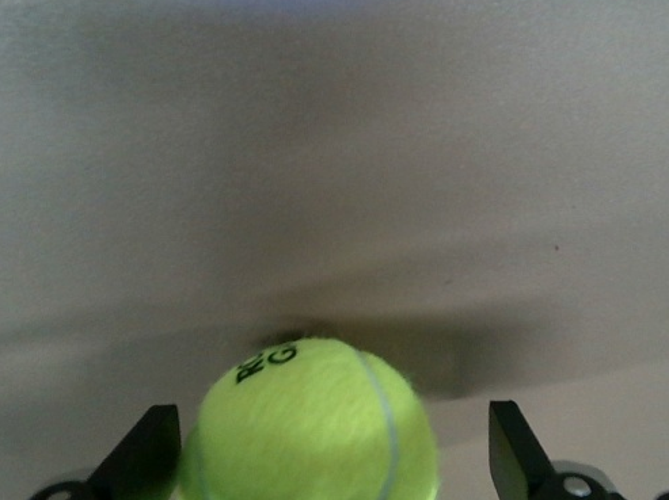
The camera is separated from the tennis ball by five inches.
